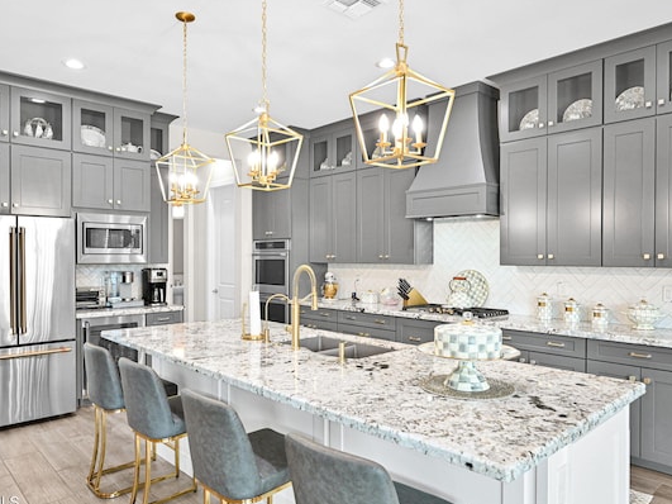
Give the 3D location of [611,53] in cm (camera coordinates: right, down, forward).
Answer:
(193, -139, 351)

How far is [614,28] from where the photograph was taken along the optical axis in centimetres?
324

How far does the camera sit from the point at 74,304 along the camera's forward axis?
170 inches

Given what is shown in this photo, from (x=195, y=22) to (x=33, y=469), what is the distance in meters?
3.07

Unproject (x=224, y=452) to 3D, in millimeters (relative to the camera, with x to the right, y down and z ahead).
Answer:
(-389, 701, 1727)

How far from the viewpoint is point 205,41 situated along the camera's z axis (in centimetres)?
343

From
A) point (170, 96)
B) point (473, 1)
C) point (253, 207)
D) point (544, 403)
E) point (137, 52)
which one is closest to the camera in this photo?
point (544, 403)

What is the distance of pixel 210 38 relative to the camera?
3.39 m

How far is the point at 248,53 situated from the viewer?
3642 mm

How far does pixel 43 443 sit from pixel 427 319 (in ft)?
10.3

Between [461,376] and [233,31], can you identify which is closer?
[461,376]

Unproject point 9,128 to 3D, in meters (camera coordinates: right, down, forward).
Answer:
(-2.73, -1.03, 4.14)

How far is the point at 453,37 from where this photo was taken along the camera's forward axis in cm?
336

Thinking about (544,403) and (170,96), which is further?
(170,96)

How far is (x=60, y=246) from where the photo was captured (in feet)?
13.9

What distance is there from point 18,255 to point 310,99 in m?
2.84

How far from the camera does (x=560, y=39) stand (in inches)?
134

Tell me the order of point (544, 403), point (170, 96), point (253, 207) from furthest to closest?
1. point (253, 207)
2. point (170, 96)
3. point (544, 403)

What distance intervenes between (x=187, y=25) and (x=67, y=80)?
1662 millimetres

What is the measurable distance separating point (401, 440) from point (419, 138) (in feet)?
3.67

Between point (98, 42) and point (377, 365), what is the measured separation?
2953mm

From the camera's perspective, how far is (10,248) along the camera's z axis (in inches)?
156

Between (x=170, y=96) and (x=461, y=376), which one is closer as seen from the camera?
(x=461, y=376)
